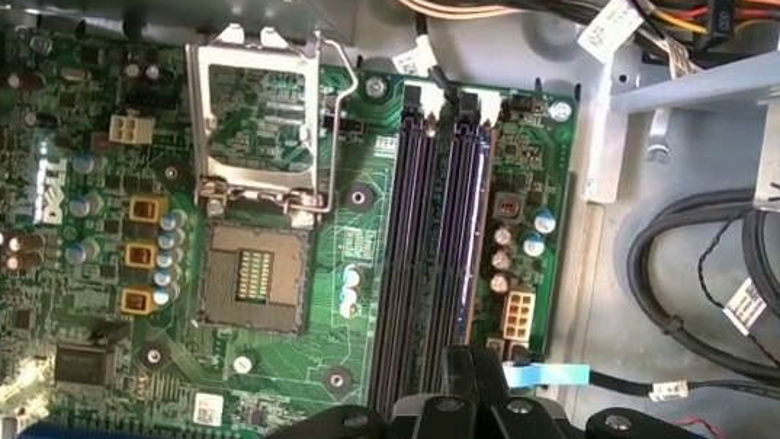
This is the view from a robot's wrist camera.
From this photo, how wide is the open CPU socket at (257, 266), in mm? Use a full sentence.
The open CPU socket at (257, 266) is approximately 40 mm in width.

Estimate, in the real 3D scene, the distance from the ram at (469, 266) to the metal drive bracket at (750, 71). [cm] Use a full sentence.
The ram at (469, 266) and the metal drive bracket at (750, 71) sit about 10.7 cm from each other.

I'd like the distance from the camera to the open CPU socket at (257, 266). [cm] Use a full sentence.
Seen from the camera, the open CPU socket at (257, 266) lies at a depth of 22.7 cm.

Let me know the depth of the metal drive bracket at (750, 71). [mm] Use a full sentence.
From the viewpoint of this photo, the metal drive bracket at (750, 71) is 123 mm away.

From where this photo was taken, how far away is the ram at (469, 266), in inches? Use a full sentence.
From the lens, the ram at (469, 266) is about 7.8 in away.

